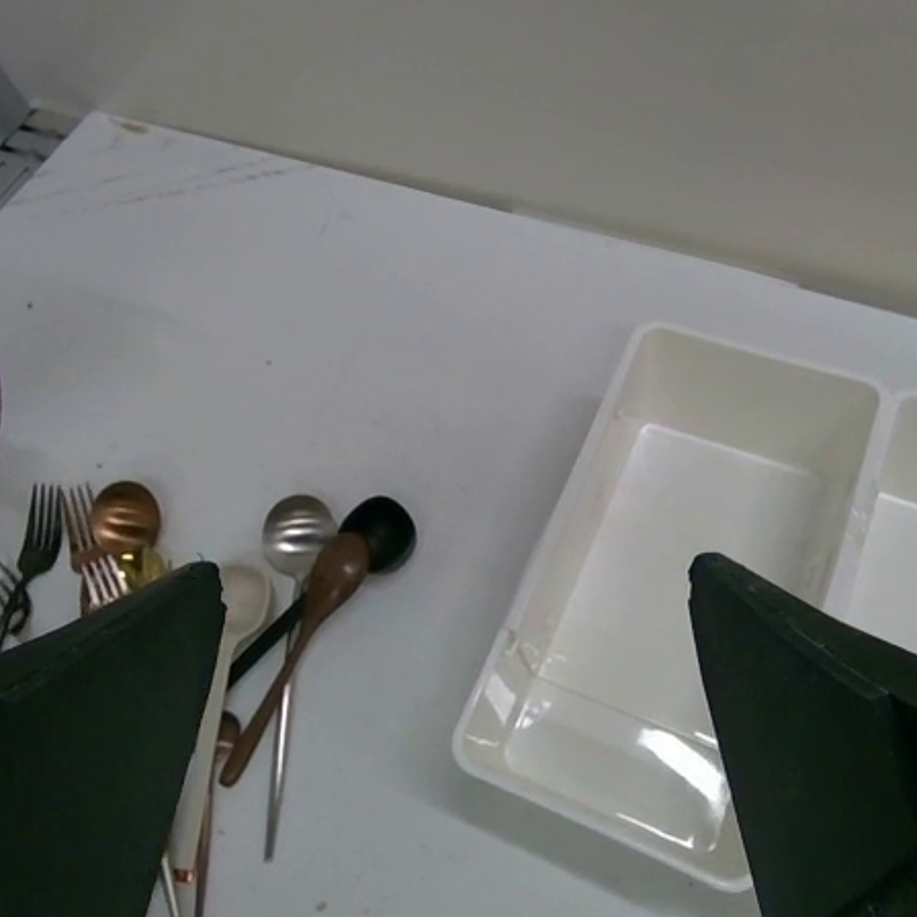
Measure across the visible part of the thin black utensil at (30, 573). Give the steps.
Actual size ≈ 10.4 cm
Endpoints: (14, 633), (56, 485)
Apparent size = √((56 - 14)² + (633 - 485)²) = 154 px
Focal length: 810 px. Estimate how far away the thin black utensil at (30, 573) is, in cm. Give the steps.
Depth = focal length · actual size / apparent size = 810 · 10.4 / 154 = 54.7 cm
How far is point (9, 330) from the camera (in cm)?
63.4
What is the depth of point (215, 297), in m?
0.627
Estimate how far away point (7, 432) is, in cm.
58.5
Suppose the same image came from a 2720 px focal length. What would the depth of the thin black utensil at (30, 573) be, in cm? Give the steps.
Depth = focal length · actual size / apparent size = 2720 · 10.4 / 154 = 183.7 cm
